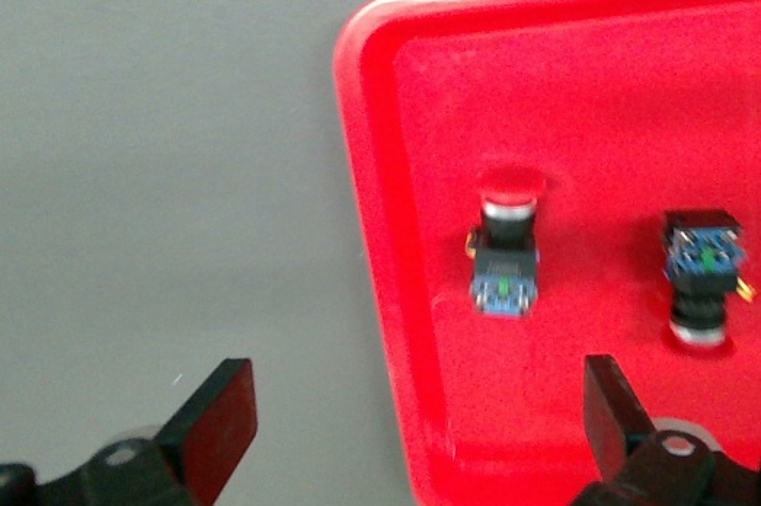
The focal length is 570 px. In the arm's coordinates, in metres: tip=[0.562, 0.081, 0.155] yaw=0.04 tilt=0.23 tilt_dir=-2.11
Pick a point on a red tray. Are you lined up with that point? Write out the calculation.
Red tray: pixel (735, 80)
Going straight down, the gripper lands at: (473, 212)
Gap right in the image ≈ 0.134 m
Gap up in the image ≈ 0.073 m
Image right, in the arm's axes = (cos(yaw), sin(yaw)) = (cos(0.04), sin(0.04)) = (0.999, 0.040)
Image up, in the arm's axes = (-sin(yaw), cos(yaw)) = (-0.040, 0.999)
Move = gap right × image right + gap up × image up = 0.134 × (0.999, 0.040) + 0.073 × (-0.040, 0.999) = (0.131, 0.078) m
New position = tip + move = (0.562, 0.081) + (0.131, 0.078) = (0.693, 0.159) m
Length of the move = √(0.131² + 0.078²) = 0.152 m
Lined up (within 0.02 m)? 0.152 ≥ 0.02, so no
